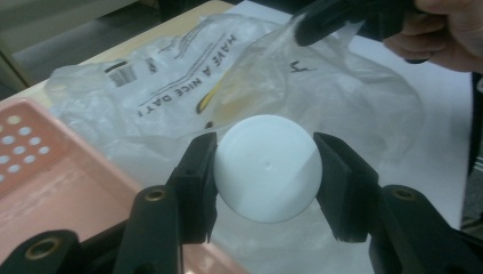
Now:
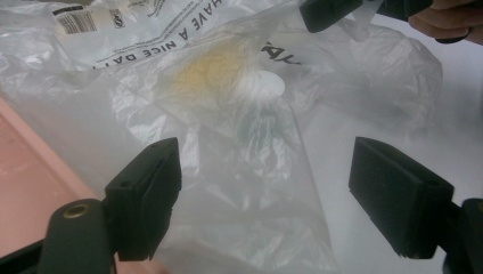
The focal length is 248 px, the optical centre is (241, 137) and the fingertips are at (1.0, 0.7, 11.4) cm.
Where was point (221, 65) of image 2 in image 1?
[244, 91]
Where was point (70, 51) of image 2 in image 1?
[120, 102]
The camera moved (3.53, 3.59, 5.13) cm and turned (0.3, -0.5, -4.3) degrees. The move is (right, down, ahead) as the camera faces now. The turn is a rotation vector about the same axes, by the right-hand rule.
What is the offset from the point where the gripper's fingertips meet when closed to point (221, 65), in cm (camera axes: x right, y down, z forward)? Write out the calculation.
Same point in image 1: (244, 91)
Lens distortion: small
Corrected for the turn = (244, 91) rotated by (-0.3, 0.5, 4.3) degrees = (250, 93)
Shift in x = 250 - 221 = 29 px
Pixels from centre = 250 - 241 = 9 px
Depth = (focal length * move right - pixels from centre * move ahead) / shift = (248 * 3.53 - 9 * 5.13) / 29 = (875.44 - 46.17) / 29 = 829.27 / 29 = 28.6 cm
Right of the camera = (x - centre x) * depth / focal length = (221 - 241) * 28.6 / 248 = -2.3 cm
Down from the camera = (y - centre y) * depth / focal length = (65 - 137) * 28.6 / 248 = -8.3 cm
From the fingertips = (right, down, depth) - fingertips = (-2.3, -8.3, 28.6) - (1.0, 0.7, 11.4) = (-3.3, -9.0, 17.2) cm
Between the fingers? no
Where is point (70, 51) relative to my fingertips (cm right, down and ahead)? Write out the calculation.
Same point in image 1: (120, 102)
Lens distortion: small
Corrected for the turn = (120, 102) rotated by (-0.3, 0.5, 4.3) degrees = (126, 95)
Shift in x = 126 - 70 = 56 px
Pixels from centre = 126 - 241 = -115 px
Depth = (focal length * move right - pixels from centre * move ahead) / shift = (248 * 3.53 - (-115) * 5.13) / 56 = (875.44 - (-589.95)) / 56 = 1465.39 / 56 = 26.2 cm
Right of the camera: about -18.4 cm
Down from the camera: about -9.1 cm
From the fingertips = (right, down, depth) - fingertips = (-18.4, -9.1, 26.2) - (1.0, 0.7, 11.4) = (-19.4, -9.8, 14.8) cm
Between the fingers? no
